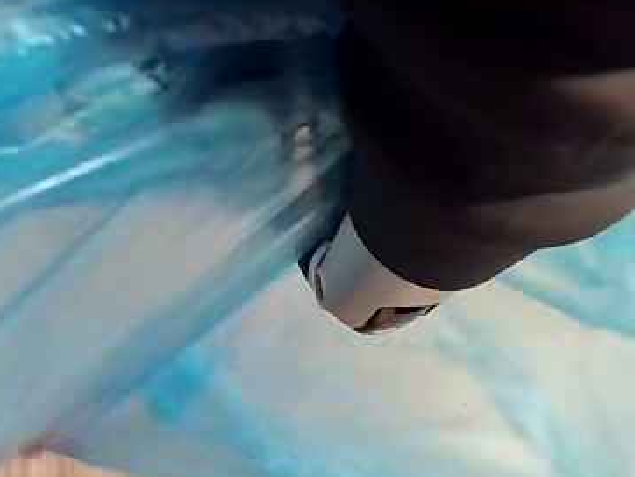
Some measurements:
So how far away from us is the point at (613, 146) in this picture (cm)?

10.6 cm

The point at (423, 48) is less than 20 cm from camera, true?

yep

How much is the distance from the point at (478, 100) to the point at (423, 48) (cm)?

1.3 cm

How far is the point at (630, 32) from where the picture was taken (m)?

0.084 m

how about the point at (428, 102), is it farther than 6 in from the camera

nope

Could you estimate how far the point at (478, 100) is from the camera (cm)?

8.2 cm

